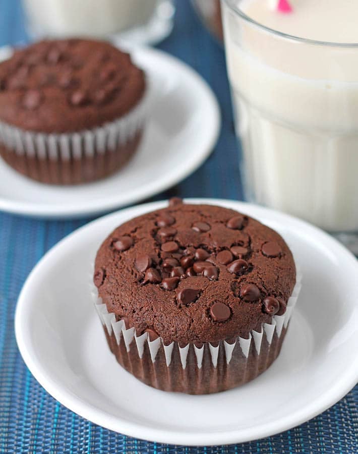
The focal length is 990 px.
> How far from the camera would you say the white paper muffin liner @ (215, 353) is?
Close to 34 centimetres.
> Estimate depth: the chocolate muffin @ (195, 297).
The chocolate muffin @ (195, 297) sits about 34 centimetres away.
> Tell me the distance between the chocolate muffin @ (195, 297) and the white paper muffin liner @ (215, 353).
Somewhere around 2 centimetres.
